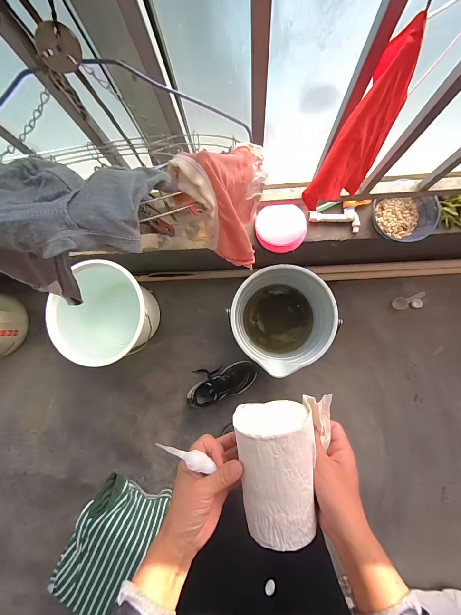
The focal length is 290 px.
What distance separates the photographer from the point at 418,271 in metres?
0.996

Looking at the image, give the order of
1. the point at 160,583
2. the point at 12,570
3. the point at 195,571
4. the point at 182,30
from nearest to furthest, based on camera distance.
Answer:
the point at 160,583
the point at 182,30
the point at 195,571
the point at 12,570

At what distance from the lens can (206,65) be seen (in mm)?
424

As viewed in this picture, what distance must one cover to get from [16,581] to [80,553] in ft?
1.577

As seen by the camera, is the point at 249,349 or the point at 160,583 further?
the point at 249,349

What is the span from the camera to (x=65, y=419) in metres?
1.065

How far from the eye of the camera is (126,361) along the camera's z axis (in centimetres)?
107.7

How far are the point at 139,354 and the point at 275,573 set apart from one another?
0.766 meters

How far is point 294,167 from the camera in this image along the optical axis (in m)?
0.642

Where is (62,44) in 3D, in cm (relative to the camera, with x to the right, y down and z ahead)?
(-15.3, -24.0, 26.4)

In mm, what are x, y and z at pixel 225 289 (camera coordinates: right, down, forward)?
(-19, -68, 1080)

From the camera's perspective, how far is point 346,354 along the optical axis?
3.349ft

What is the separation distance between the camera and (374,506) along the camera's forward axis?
3.166 feet

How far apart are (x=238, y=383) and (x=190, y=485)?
0.657 meters

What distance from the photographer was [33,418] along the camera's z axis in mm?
1085

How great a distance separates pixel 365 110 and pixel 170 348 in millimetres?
930

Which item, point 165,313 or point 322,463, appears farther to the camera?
point 165,313

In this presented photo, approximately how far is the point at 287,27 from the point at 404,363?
101.0cm

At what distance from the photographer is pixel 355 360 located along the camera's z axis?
102.0 cm

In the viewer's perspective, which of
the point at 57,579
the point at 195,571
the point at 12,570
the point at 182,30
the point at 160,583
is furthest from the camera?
the point at 12,570

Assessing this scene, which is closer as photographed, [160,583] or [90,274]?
[160,583]

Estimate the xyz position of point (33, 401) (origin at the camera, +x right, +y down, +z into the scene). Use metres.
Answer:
(-0.738, 0.352, 1.087)

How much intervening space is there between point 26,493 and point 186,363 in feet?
2.399
